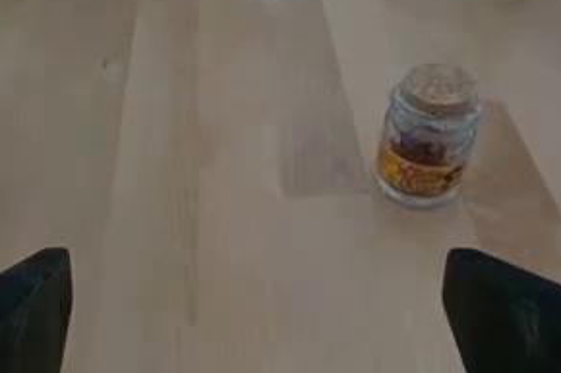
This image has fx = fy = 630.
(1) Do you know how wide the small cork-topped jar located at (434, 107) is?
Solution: around 3.8 centimeters
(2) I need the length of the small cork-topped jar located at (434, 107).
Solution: around 6.6 centimeters
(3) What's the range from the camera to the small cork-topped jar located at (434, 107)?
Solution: around 26.2 centimeters
